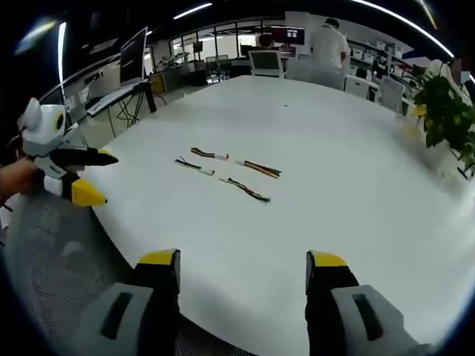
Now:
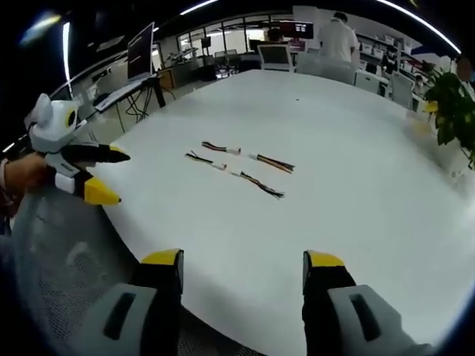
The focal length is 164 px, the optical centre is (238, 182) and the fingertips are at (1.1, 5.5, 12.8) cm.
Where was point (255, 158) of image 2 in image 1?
[243, 164]
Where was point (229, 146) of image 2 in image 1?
[217, 153]
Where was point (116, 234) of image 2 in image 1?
[106, 236]
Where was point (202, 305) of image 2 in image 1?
[198, 308]
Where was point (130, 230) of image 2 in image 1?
[119, 232]
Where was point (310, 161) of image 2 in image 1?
[298, 167]
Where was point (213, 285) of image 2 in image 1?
[210, 288]
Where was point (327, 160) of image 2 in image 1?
[314, 166]
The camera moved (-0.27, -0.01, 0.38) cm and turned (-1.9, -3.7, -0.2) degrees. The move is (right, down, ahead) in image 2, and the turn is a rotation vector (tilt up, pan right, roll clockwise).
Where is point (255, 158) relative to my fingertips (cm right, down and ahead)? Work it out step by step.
Same point in image 1: (243, 164)
Lens distortion: small
Corrected for the turn = (243, 164) rotated by (1.9, 3.7, 0.2) degrees = (254, 158)
Disparity in x = 254 − 255 = -1 px, too small to triangulate
Depth ≈ 29.0 cm
Right of the camera = (x − centre x) × depth ÷ focal length = (255 − 238) × 29.0 ÷ 164 = 3.0 cm
Down from the camera = (y − centre y) × depth ÷ focal length = (158 − 182) × 29.0 ÷ 164 = -4.2 cm
From the fingertips = (right, down, depth) − fingertips = (3.0, -4.2, 29.0) − (1.1, 5.5, 12.8) = (1.9, -9.7, 16.2) cm
Between the fingers? no
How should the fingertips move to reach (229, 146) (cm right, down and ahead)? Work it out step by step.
Same point in image 1: (217, 153)
Lens distortion: small
Corrected for the turn = (217, 153) rotated by (1.9, 3.7, 0.2) degrees = (228, 147)
Disparity in x = 228 − 229 = -1 px, too small to triangulate
Depth ≈ 32.4 cm
Right of the camera = (x − centre x) × depth ÷ focal length = (229 − 238) × 32.4 ÷ 164 = -1.8 cm
Down from the camera = (y − centre y) × depth ÷ focal length = (146 − 182) × 32.4 ÷ 164 = -7.1 cm
From the fingertips = (right, down, depth) − fingertips = (-1.8, -7.1, 32.4) − (1.1, 5.5, 12.8) = (-2.9, -12.6, 19.6) cm
Between the fingers? no
